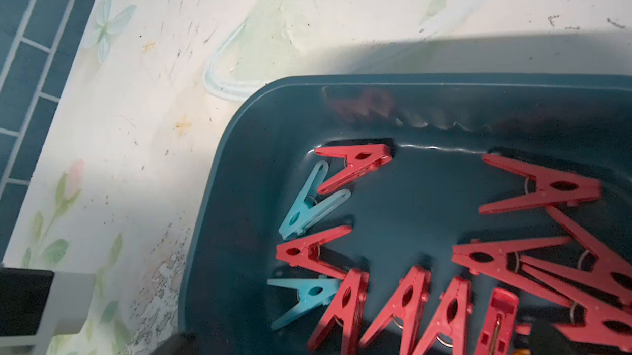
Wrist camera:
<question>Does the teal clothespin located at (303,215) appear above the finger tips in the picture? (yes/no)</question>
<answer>yes</answer>
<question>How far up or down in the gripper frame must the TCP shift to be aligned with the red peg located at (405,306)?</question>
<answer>down: 7.2 cm</answer>
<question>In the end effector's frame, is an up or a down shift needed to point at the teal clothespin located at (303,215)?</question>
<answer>down</answer>
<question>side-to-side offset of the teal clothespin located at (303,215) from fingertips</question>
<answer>left: 3.6 cm</answer>
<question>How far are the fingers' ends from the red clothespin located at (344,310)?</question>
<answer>11.8 cm</answer>
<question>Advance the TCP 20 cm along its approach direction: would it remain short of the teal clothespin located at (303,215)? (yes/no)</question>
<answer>no</answer>
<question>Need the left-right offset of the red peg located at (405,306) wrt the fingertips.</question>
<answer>right: 2.7 cm</answer>
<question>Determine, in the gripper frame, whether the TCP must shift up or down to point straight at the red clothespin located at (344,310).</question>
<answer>down</answer>
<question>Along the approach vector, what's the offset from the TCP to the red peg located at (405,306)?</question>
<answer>7.2 cm</answer>
